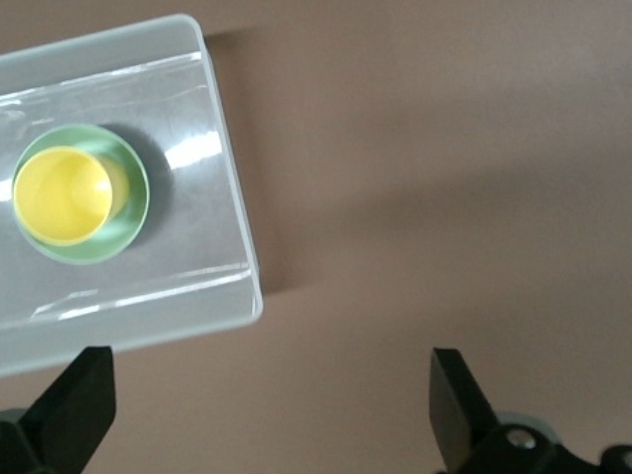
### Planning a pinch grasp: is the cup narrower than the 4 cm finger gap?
No.

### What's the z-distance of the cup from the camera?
45.2 cm.

